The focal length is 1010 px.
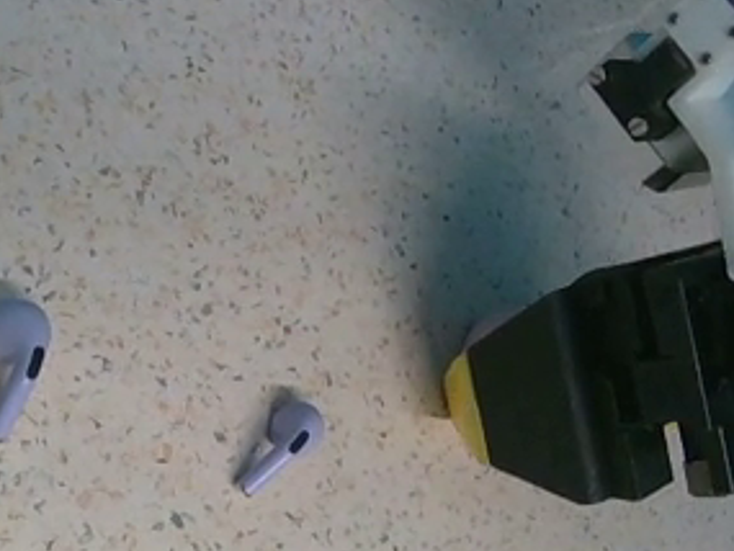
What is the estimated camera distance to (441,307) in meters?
0.347

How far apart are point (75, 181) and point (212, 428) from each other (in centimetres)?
7.5

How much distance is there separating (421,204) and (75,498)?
0.537ft

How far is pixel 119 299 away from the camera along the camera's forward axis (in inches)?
10.08

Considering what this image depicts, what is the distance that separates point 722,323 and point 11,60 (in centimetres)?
19.4

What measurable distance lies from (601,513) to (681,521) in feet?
0.192

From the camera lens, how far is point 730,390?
0.267 m

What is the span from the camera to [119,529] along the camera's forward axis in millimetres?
243

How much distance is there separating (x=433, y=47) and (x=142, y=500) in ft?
0.659

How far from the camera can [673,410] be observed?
0.264m

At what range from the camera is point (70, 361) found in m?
0.242

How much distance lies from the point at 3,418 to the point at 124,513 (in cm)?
4.3

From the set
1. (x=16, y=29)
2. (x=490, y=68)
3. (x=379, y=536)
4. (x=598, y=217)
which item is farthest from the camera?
(x=598, y=217)

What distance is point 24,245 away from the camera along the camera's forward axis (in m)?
0.240

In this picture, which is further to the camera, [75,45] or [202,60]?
[202,60]

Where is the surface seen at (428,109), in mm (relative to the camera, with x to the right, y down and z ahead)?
(21, -58, 361)

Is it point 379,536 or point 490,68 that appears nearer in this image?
point 379,536

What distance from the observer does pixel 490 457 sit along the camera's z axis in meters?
0.308

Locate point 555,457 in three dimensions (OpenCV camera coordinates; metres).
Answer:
(0.052, 0.052, 0.289)

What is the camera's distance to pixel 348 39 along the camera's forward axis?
0.339 m

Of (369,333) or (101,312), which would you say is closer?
(101,312)

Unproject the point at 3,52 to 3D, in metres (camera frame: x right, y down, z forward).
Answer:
(-0.091, -0.056, 0.245)

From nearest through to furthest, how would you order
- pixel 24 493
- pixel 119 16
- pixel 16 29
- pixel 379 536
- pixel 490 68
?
pixel 24 493
pixel 16 29
pixel 119 16
pixel 379 536
pixel 490 68
